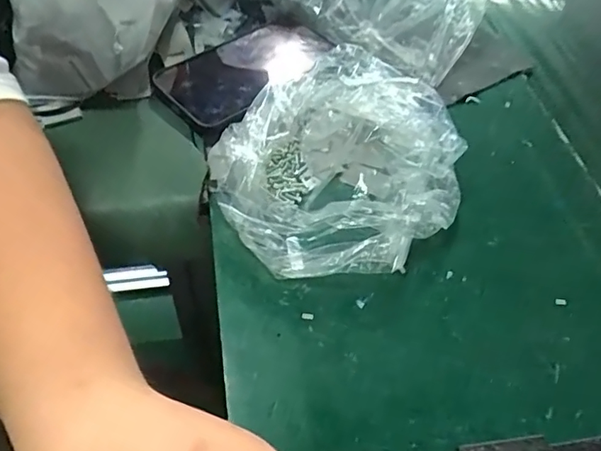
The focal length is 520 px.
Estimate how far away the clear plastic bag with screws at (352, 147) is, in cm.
34.8
